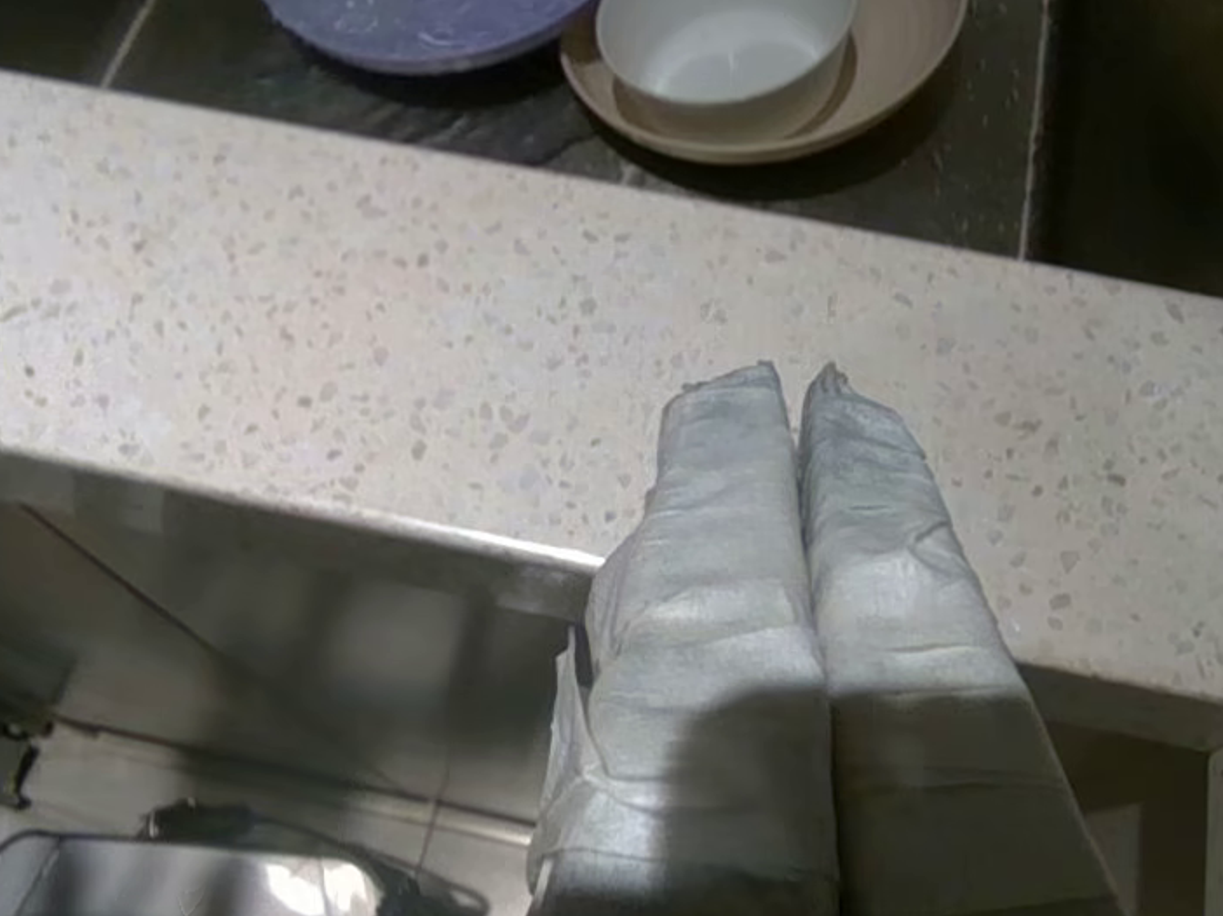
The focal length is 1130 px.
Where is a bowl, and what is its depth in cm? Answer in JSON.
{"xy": [730, 4], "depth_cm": 55.8}
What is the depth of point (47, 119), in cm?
26.8
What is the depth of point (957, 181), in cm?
53.2
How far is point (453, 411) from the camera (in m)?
0.24
